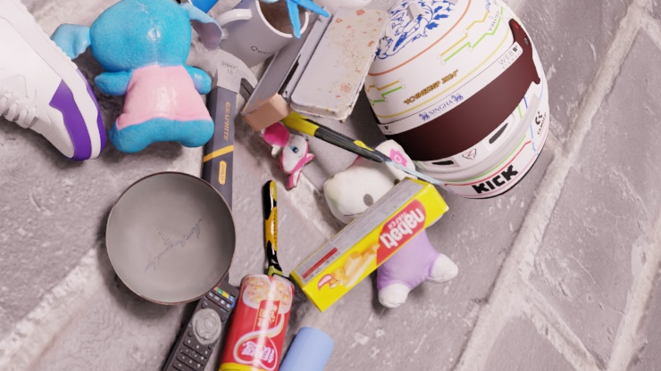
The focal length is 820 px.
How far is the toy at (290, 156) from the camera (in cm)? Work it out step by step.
Edges: (266, 127), (295, 186)
Real size across the view ≈ 8.6 cm
Apparent size = sqrt((295 - 266)^2 + (186 - 127)^2) = 66 px
Depth = focal length * real size / apparent size = 820 * 8.6 / 66 = 106.8 cm
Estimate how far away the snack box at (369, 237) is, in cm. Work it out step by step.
Edges: (306, 295), (436, 188)
Real size across the view ≈ 20.9 cm
Apparent size = sqrt((436 - 306)^2 + (295 - 188)^2) = 168 px
Depth = focal length * real size / apparent size = 820 * 20.9 / 168 = 102.0 cm
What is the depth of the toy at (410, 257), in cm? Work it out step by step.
Edges: (375, 147), (444, 281)
Real size across the view ≈ 20.5 cm
Apparent size = sqrt((444 - 375)^2 + (281 - 147)^2) = 151 px
Depth = focal length * real size / apparent size = 820 * 20.5 / 151 = 111.3 cm
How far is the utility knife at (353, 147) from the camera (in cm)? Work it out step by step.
Edges: (284, 119), (441, 182)
Real size across the view ≈ 22.2 cm
Apparent size = sqrt((441 - 284)^2 + (182 - 119)^2) = 169 px
Depth = focal length * real size / apparent size = 820 * 22.2 / 169 = 107.7 cm
